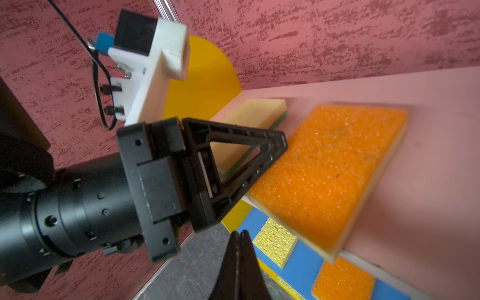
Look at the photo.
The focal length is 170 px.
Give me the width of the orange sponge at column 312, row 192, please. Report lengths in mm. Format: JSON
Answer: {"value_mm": 69}
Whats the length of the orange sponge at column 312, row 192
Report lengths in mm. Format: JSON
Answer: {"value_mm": 113}
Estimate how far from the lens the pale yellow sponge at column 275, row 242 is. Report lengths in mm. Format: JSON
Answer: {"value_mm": 354}
